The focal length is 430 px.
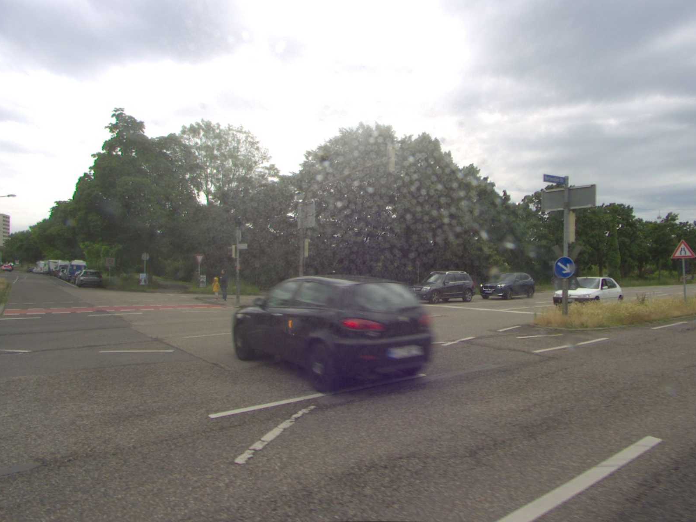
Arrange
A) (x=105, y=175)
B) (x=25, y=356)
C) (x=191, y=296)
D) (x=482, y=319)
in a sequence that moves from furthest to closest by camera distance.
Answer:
(x=105, y=175), (x=191, y=296), (x=482, y=319), (x=25, y=356)

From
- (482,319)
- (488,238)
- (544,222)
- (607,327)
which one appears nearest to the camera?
(607,327)

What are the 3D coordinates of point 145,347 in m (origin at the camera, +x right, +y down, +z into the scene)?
(-4.04, 1.67, 8.82)

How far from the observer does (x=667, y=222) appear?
67.5 m

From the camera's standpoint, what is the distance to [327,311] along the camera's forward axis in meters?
5.45

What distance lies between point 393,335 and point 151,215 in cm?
3477

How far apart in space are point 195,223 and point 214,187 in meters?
8.65

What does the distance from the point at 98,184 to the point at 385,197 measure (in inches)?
920

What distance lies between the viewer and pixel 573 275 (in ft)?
38.5

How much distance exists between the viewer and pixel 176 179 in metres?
37.6

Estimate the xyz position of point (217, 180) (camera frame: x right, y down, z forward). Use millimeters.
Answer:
(-12596, -7523, 42462)

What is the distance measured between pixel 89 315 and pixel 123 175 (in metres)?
24.7

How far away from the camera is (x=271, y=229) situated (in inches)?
1488

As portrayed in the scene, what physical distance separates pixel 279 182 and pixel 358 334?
39.8 metres

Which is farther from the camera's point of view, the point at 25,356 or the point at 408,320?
the point at 25,356

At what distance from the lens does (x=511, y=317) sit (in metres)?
14.6

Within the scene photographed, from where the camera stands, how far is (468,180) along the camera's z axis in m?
42.3

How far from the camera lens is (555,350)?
8197 millimetres

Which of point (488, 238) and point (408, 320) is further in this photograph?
point (488, 238)

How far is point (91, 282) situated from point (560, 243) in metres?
51.6

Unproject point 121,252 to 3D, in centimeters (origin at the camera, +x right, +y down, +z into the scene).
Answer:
(-2364, -82, 4631)

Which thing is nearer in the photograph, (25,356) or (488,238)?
(25,356)

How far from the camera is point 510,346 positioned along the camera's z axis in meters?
8.69
